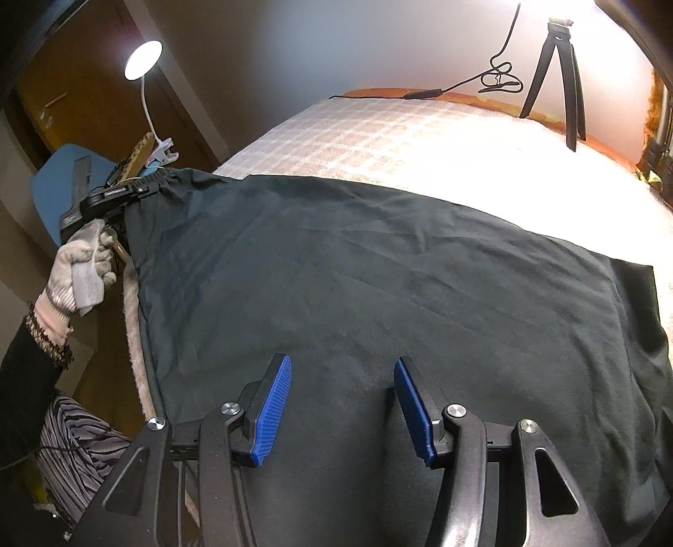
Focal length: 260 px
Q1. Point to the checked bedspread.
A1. (x=378, y=134)

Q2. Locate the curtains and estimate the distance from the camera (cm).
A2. Not found.

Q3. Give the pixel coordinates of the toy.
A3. Toy not visible.

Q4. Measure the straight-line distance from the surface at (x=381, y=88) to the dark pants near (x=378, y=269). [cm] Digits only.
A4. 49.2

